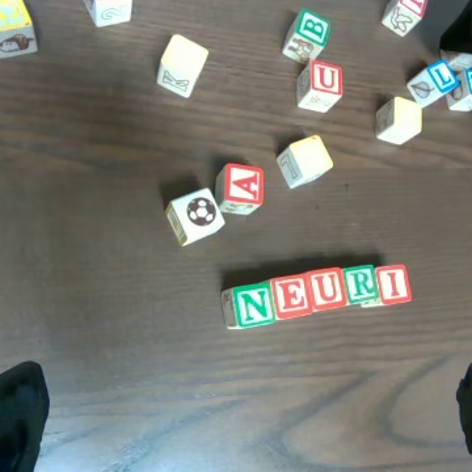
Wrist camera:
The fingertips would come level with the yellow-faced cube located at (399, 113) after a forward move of 325 millimetres.
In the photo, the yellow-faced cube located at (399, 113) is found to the right of the gripper.
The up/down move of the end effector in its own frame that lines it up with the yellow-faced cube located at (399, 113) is 3 millimetres up.
